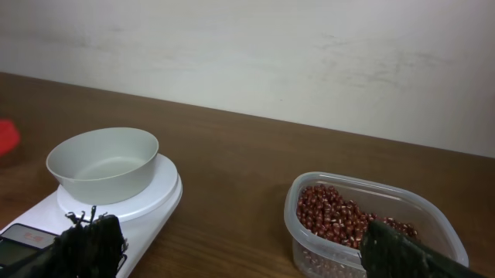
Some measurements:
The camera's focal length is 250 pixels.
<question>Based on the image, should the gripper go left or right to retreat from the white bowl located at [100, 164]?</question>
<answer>Right.</answer>
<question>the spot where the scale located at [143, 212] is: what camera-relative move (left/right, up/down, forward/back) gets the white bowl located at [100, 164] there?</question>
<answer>3.3 in right, 1.9 in down and 2.3 in back.</answer>
